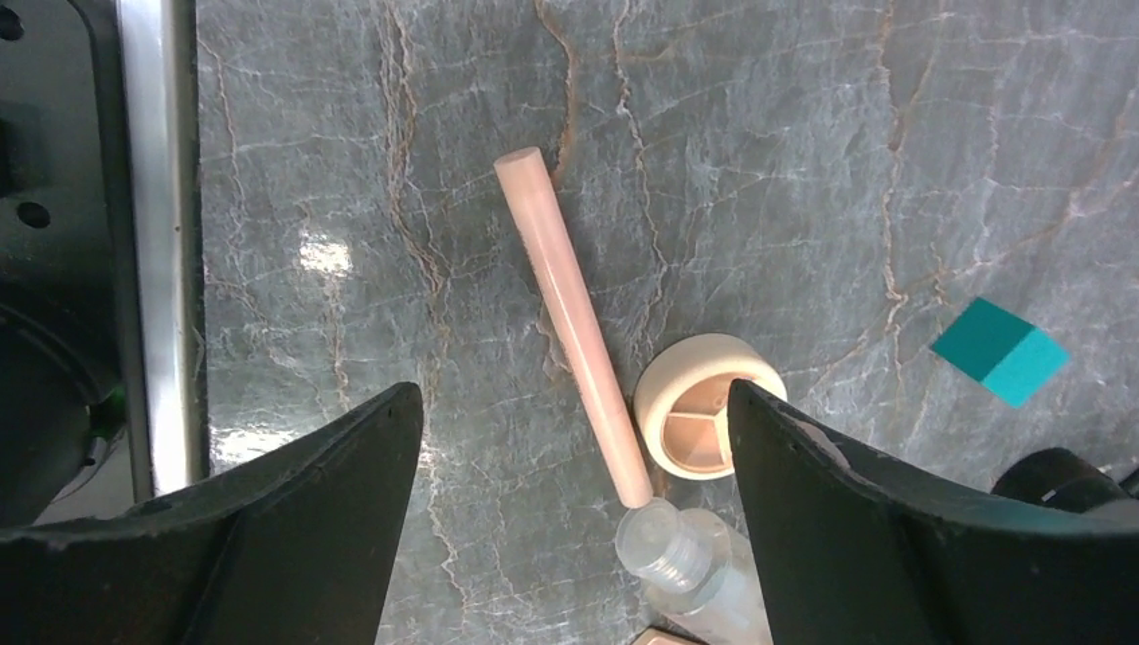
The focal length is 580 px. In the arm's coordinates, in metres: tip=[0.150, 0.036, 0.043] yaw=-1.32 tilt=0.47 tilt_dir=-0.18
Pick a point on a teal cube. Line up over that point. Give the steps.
Teal cube: at (1006, 355)
Spot straight below the gripper: (546, 331)
Gap right in the picture ≈ 0.150 m
Gap up in the picture ≈ -0.013 m
Picture right, in the arm's axes = (cos(yaw), sin(yaw)) = (cos(-1.32), sin(-1.32)) = (0.248, -0.969)
Picture up, in the arm's axes = (-sin(yaw), cos(yaw)) = (0.969, 0.248)
Move = gap right · picture right + gap up · picture up = 0.150 · (0.248, -0.969) + (-0.013) · (0.969, 0.248) = (0.025, -0.149) m
New position = tip + move = (0.150, 0.036) + (0.025, -0.149) = (0.175, -0.113) m
Distance to move = √(0.025² + (-0.149)²) = 0.151 m
Lined up before moving (within 0.02 m)? 0.151 ≥ 0.02, so no
